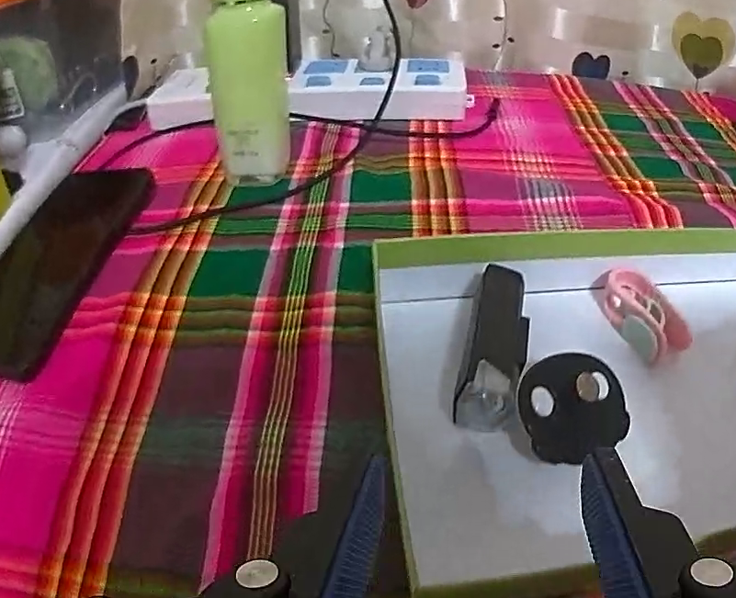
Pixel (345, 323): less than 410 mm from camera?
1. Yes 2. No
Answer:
1.
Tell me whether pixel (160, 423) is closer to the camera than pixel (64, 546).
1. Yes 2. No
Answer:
2.
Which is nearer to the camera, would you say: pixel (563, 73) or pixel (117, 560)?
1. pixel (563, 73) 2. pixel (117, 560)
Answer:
2.
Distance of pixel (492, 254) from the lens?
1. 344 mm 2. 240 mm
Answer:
2.
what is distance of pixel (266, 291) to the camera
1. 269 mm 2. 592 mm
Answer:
1.
